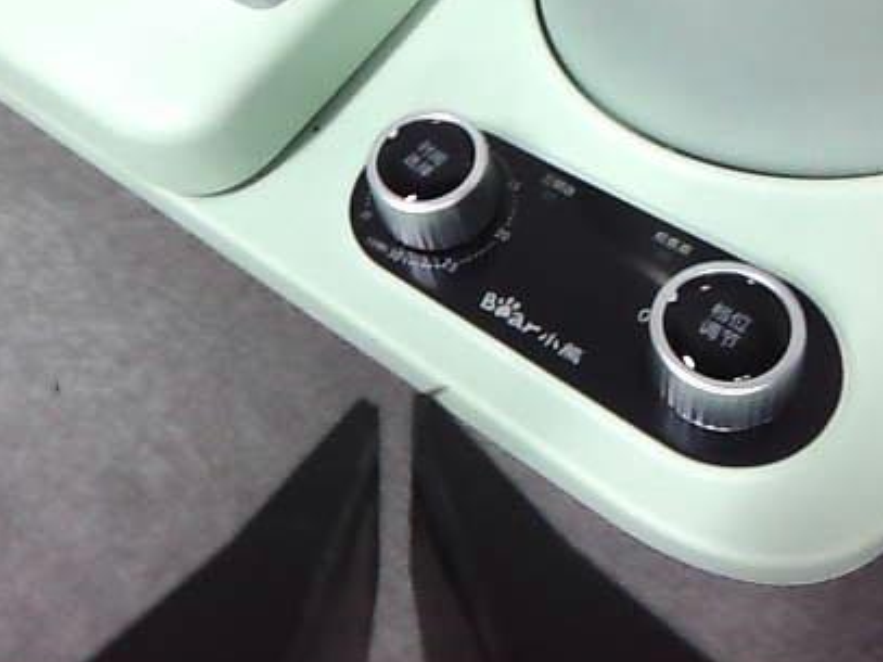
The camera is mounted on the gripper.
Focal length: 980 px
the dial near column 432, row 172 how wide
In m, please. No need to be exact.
0.03 meters.
